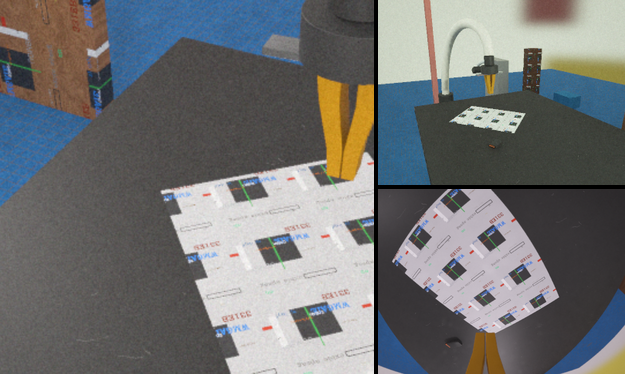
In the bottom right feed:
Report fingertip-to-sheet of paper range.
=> about 128 millimetres
